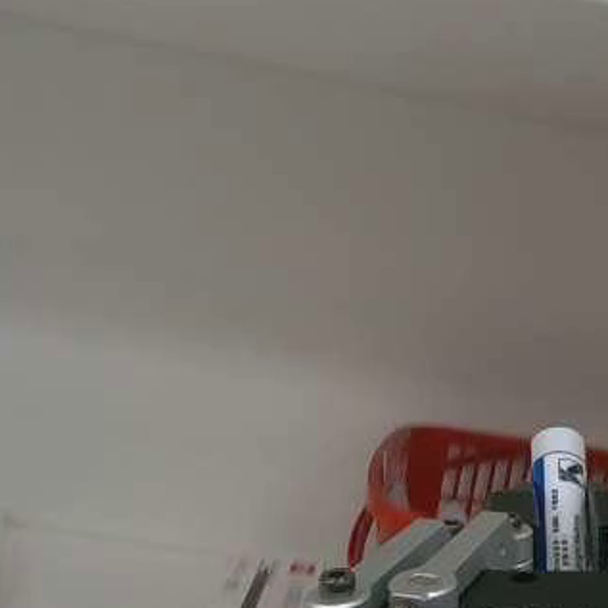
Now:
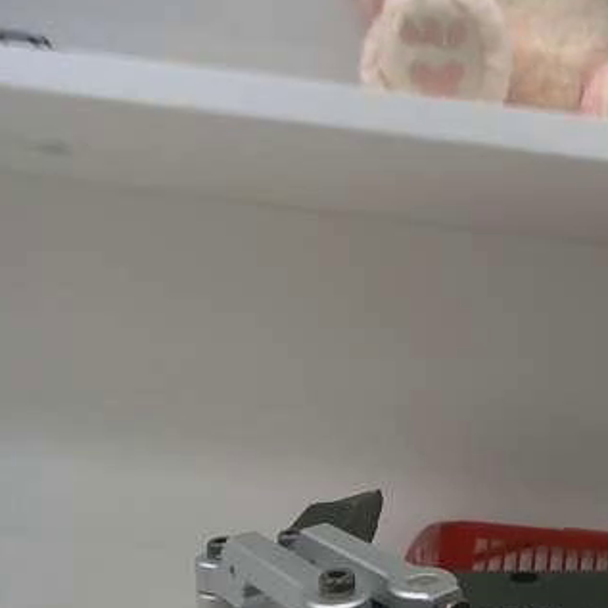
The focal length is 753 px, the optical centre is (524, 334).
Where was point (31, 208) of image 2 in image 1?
out of view
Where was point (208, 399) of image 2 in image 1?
[160, 277]
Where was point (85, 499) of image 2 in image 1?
[22, 378]
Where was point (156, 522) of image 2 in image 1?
[101, 407]
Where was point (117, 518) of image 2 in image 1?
[58, 401]
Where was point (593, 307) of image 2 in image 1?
[592, 204]
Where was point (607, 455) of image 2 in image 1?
[594, 366]
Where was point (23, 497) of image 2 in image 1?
out of view
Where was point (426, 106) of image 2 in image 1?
out of view
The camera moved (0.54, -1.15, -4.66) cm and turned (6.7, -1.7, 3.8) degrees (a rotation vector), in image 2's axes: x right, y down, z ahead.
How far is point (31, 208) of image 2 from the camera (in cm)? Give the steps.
Same point in image 1: out of view, so can't triangulate
Depth by eye ≈ 53.2 cm
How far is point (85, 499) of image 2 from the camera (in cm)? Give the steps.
Same point in image 1: (22, 378)
Lens distortion: too large to triangulate
Depth by eye ≈ 53.2 cm
